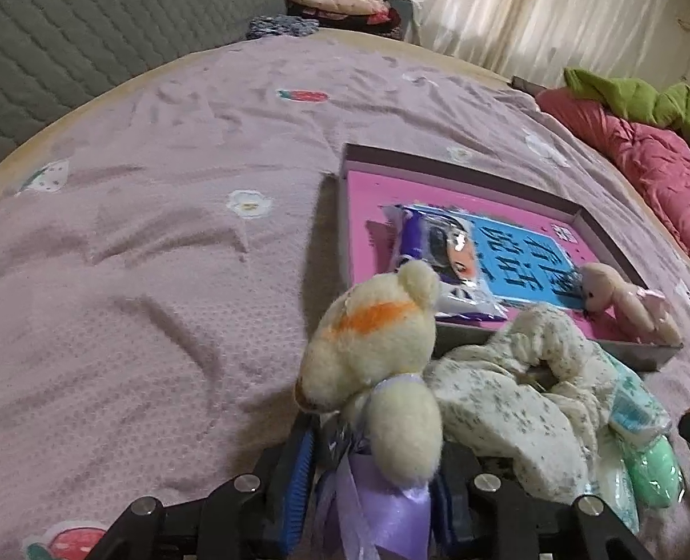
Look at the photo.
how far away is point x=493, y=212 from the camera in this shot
Around 33.9 centimeters.
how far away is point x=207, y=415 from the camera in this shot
Around 14.2 centimeters.
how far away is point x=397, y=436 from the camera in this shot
Around 6.9 centimeters.
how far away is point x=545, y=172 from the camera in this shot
Around 42.5 centimeters.
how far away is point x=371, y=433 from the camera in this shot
Around 7.5 centimeters.
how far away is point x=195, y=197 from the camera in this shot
Around 24.7 centimeters.
